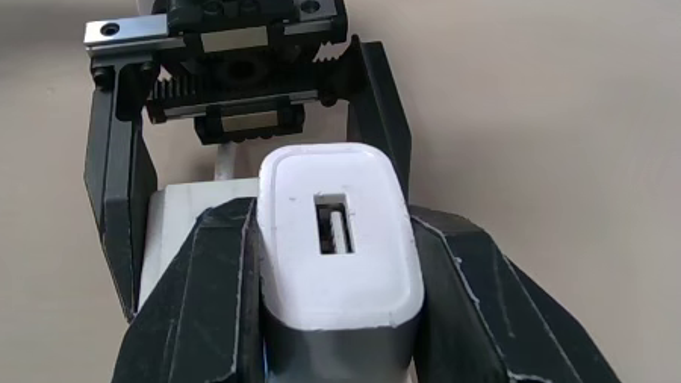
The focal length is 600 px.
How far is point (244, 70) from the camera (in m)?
0.17
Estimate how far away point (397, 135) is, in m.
0.15
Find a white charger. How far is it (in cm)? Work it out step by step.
Position in the image: (341, 267)
Edge pixels: (267, 313), (421, 305)
Apparent size = sqrt((421 - 267)^2 + (313 - 305)^2) = 154 px
True size ≈ 2.0 cm
Depth = focal length * true size / apparent size = 600 * 2.0 / 154 = 7.8 cm
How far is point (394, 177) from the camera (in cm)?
9.7
